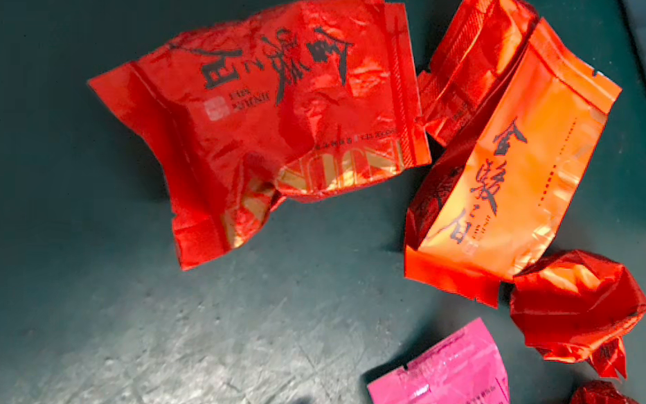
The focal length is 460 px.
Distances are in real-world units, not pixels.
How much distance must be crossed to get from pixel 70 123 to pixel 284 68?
59mm

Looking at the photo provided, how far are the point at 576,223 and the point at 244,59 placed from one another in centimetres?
18.3

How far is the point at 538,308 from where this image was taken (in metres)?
0.190

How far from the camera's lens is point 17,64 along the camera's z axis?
0.437 ft

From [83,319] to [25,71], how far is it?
64 mm

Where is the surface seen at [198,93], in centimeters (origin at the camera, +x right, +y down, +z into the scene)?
(-3.0, -2.6, 12.4)

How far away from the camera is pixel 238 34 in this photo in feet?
0.424

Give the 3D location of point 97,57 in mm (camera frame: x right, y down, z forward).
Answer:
(-60, -37, 139)

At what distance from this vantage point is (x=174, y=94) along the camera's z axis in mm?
124

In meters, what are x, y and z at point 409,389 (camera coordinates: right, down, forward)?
(0.035, 0.070, 0.182)

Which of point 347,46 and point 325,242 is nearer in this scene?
point 347,46

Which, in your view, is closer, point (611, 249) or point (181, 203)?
point (181, 203)

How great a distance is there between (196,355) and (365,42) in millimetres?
108

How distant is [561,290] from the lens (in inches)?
7.37

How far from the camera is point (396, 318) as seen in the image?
0.186 metres

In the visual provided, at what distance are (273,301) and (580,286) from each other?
0.421ft

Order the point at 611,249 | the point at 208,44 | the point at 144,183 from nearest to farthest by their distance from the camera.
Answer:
the point at 208,44 < the point at 144,183 < the point at 611,249

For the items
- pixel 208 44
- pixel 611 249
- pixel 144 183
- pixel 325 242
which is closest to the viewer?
pixel 208 44

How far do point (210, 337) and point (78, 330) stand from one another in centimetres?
3.6

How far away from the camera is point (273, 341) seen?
16.8 centimetres

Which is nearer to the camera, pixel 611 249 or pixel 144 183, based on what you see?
pixel 144 183

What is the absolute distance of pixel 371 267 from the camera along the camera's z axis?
0.179 meters

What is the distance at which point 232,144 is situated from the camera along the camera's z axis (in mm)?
127
